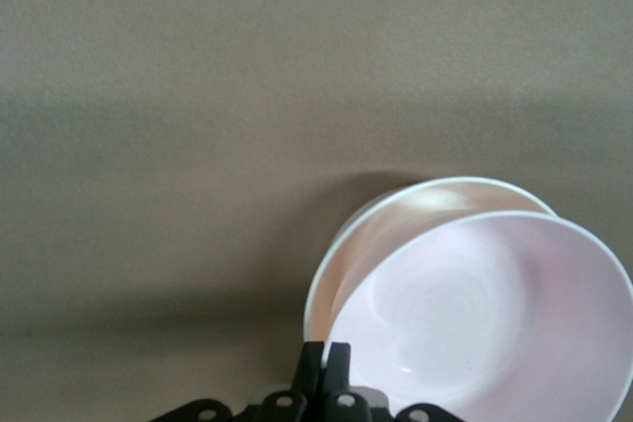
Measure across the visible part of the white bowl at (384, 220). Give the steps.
True size: about 10.3 cm
Opposite edges: (307, 292), (506, 183)
Apparent size = sqrt((506 - 307)^2 + (292 - 183)^2) = 227 px
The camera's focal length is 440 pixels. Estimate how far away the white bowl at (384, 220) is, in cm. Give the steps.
Depth = focal length * true size / apparent size = 440 * 10.3 / 227 = 20.0 cm
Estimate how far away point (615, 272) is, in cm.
17.0
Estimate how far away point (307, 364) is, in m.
0.143
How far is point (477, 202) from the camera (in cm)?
20.0
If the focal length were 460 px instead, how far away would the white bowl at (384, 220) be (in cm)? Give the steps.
Depth = focal length * true size / apparent size = 460 * 10.3 / 227 = 20.9 cm
